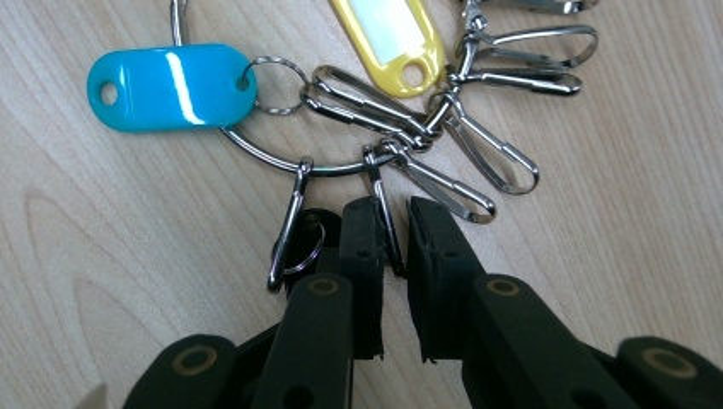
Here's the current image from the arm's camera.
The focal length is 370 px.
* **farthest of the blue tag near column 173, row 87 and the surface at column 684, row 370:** the blue tag near column 173, row 87
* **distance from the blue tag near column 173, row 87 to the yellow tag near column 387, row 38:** 0.059 metres
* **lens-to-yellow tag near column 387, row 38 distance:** 0.103 metres
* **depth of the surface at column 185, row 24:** 0.103 metres
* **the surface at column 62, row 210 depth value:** 0.105 metres
